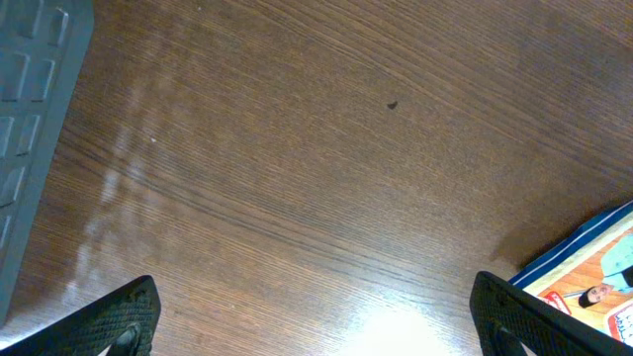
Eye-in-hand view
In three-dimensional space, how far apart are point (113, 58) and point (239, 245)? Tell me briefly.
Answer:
approx 17.8 cm
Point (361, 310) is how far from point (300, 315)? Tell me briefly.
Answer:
Close to 5.6 cm.
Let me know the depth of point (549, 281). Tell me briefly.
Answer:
Depth: 27.1 cm.
